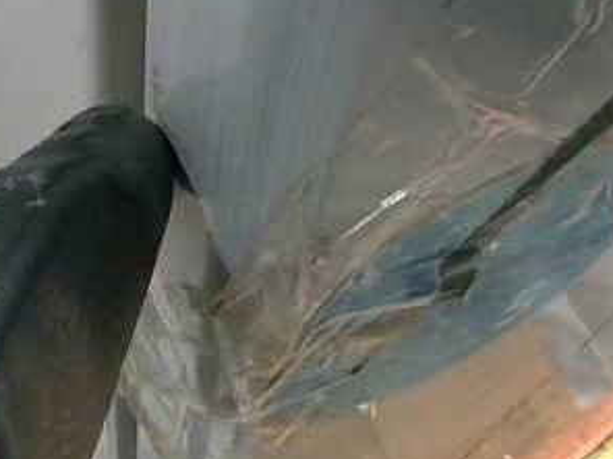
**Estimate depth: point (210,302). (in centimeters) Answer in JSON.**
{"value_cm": 11.0}

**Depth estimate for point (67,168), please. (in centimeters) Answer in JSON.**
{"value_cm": 8.1}

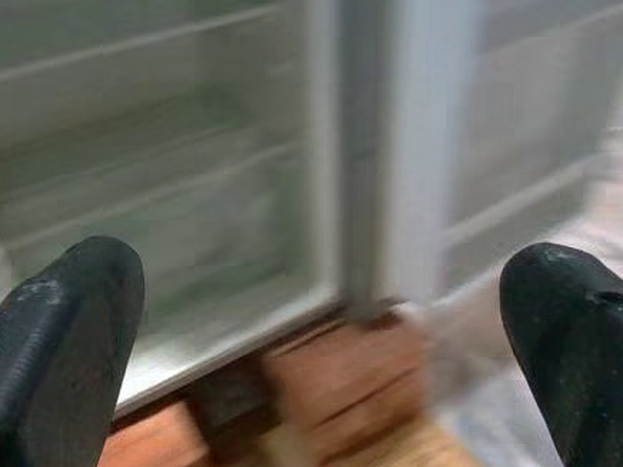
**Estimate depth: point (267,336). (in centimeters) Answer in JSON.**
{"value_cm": 80.7}

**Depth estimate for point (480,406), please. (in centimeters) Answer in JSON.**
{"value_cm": 96.5}

